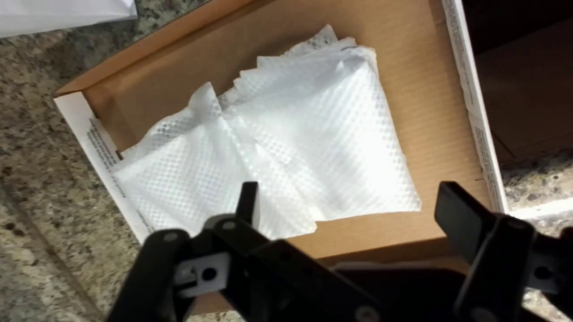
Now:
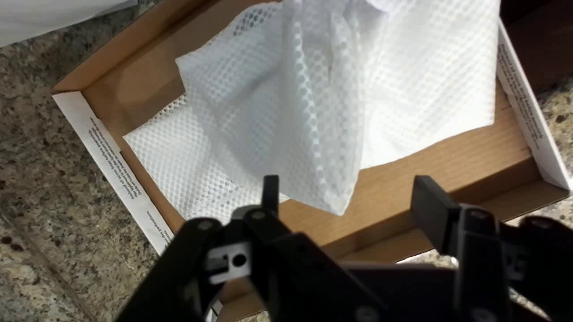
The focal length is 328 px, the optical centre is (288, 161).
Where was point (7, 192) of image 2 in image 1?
[13, 178]
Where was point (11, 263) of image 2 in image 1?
[13, 246]
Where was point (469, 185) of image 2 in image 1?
[432, 239]
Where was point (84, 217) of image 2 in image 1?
[83, 199]
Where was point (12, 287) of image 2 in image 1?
[14, 266]
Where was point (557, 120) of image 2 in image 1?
[528, 198]
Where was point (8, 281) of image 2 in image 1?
[11, 261]
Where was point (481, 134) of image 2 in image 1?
hidden
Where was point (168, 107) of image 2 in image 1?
[159, 125]
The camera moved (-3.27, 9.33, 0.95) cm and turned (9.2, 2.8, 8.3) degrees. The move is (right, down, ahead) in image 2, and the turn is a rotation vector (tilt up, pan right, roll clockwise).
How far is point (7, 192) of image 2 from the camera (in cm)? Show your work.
Match in image 1: (13, 178)
Lens distortion: small
Without the rotation = (13, 178) rotated by (-9.2, -2.8, -8.3) degrees = (-15, 278)
Disparity in y = 278 - 192 = 86 px
Pixels from centre = 278 - 161 = 117 px
Depth = (focal length * move down - pixels from centre * move ahead) / disparity = (328 * 9.33 - 117 * 0.95) / 86 = (3060.24 - 111.15) / 86 = 2949.09 / 86 = 34.3 cm
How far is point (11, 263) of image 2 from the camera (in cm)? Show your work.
Match in image 1: (13, 246)
Lens distortion: small
Without the rotation = (13, 246) rotated by (-9.2, -2.8, -8.3) degrees = (-15, 356)
Disparity in y = 356 - 263 = 93 px
Pixels from centre = 356 - 161 = 195 px
Depth = (focal length * move down - pixels from centre * move ahead) / disparity = (328 * 9.33 - 195 * 0.95) / 93 = (3060.24 - 185.25) / 93 = 2874.99 / 93 = 30.9 cm
